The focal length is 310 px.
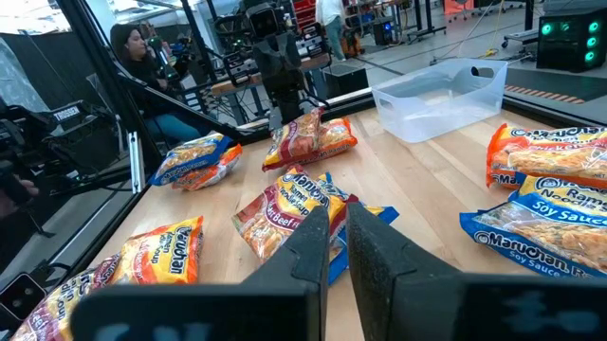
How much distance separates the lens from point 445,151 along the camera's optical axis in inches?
18.37

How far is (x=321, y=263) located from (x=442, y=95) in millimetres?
663

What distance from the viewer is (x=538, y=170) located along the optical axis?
32.5cm

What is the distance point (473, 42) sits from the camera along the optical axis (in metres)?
3.97

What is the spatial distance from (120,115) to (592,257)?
80.9 cm

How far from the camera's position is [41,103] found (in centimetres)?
303.3

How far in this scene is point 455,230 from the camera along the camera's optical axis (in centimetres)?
31.6

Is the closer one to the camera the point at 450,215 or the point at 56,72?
the point at 450,215

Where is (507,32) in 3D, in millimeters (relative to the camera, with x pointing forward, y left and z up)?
(3886, -2584, 1767)

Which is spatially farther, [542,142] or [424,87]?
[424,87]

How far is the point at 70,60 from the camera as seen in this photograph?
3.48 meters

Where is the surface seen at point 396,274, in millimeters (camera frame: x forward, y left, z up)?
(61, -18, -20)

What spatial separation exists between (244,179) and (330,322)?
35.6cm

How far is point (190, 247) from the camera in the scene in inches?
14.47

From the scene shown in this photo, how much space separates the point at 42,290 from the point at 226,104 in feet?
6.76

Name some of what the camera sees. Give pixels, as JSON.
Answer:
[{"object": "person", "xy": [142, 52]}]

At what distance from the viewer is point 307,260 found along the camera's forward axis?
0.07m

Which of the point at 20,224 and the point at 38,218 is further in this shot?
the point at 38,218
